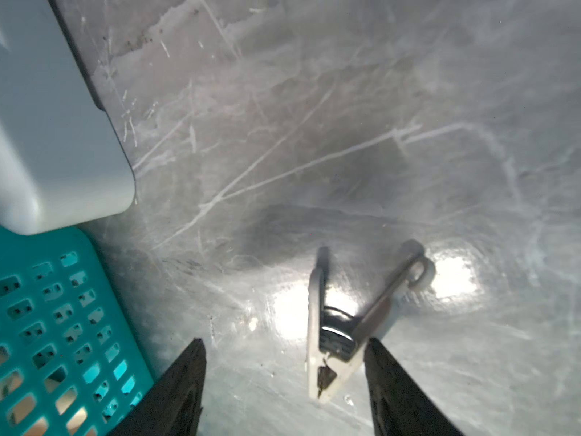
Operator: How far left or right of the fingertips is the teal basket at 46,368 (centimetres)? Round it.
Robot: left by 10
